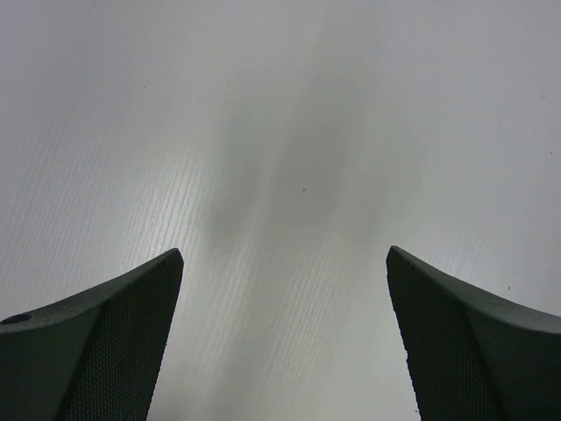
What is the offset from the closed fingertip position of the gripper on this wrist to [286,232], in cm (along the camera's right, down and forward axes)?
(0.2, -0.1, 14.2)

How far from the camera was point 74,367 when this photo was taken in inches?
2.94

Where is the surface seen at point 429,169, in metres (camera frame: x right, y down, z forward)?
(0.131, -0.038, 0.309)

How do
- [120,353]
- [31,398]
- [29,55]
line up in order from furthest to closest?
1. [29,55]
2. [120,353]
3. [31,398]

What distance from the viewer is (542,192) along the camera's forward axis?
33.0 cm

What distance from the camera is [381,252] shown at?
0.306 m

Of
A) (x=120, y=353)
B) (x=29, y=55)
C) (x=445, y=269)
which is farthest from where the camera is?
(x=445, y=269)

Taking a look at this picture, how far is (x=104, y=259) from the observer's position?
0.269 meters

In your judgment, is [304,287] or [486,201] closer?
[304,287]

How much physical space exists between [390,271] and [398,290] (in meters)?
0.012

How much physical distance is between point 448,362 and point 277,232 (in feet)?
0.677

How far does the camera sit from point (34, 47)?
9.92 inches

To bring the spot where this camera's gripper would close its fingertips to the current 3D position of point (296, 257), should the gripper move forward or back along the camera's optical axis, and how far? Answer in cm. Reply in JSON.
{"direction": "forward", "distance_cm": 14.5}

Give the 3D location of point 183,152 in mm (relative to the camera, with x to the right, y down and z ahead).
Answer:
(-81, -48, 274)

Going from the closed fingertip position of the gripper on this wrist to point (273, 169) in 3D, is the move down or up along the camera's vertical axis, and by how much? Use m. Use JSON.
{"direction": "up", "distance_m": 0.054}

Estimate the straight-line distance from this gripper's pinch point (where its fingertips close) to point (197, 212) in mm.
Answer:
148

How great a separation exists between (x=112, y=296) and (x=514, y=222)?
356 mm

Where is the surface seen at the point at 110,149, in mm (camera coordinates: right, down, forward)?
(-136, -48, 265)

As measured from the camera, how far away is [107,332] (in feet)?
0.288

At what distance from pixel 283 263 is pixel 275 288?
2.2 centimetres

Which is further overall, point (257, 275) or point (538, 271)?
point (538, 271)

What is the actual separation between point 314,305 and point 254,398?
0.095 m

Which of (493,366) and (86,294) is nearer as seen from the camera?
(493,366)

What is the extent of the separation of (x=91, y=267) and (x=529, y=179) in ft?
1.307

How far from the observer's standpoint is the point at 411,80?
30.1cm

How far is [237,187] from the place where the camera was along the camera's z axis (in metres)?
0.282

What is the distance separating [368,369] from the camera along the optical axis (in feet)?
1.022
